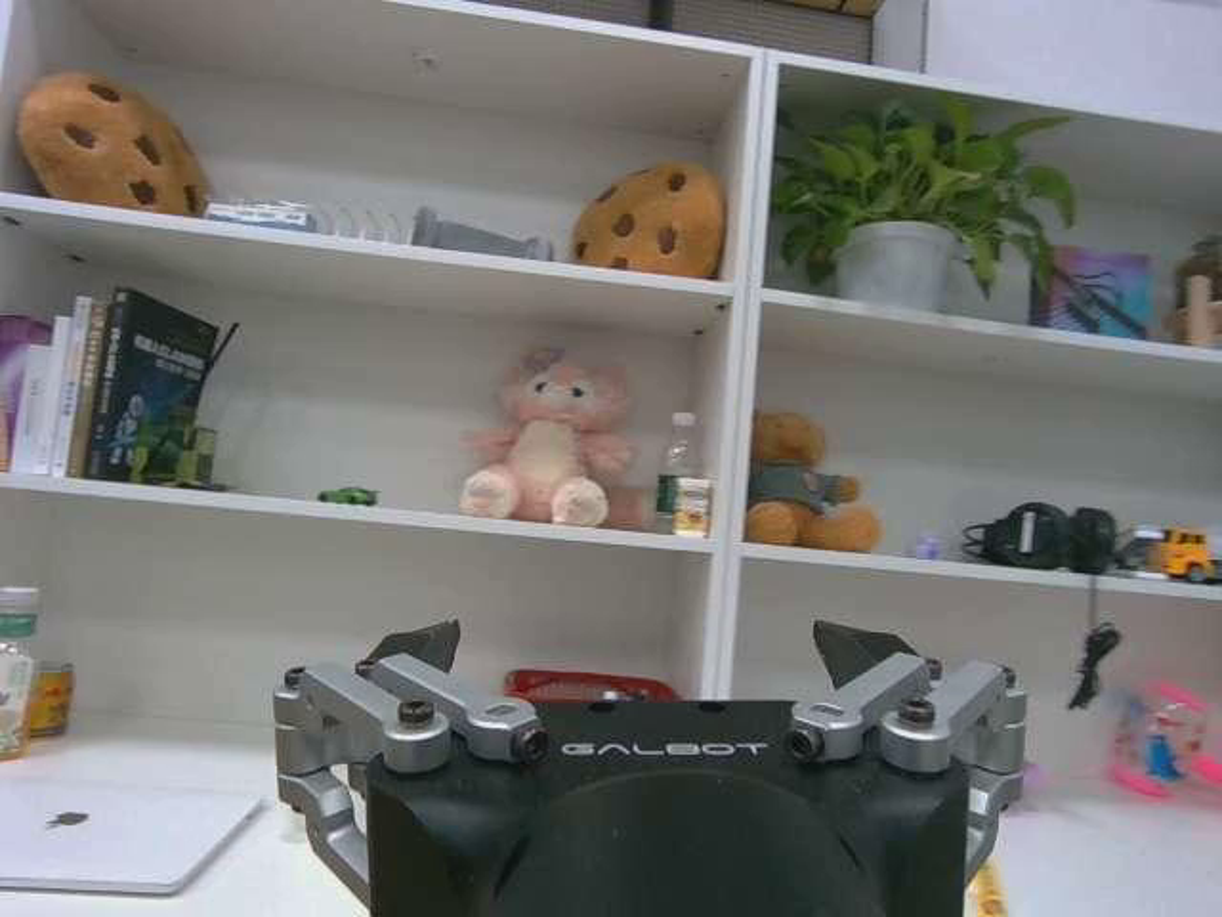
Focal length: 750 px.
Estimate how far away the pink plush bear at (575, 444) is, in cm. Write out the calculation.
Real size ≈ 19.7 cm
Edges: (501, 430), (630, 455)
Size in the image = √((630 - 501)² + (455 - 430)²) = 131 px
Distance from the camera = focal length · real size / size in the image = 750 · 19.7 / 131 = 112.8 cm
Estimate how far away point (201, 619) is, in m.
1.142
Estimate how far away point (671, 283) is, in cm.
100.7
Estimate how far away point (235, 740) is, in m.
1.065
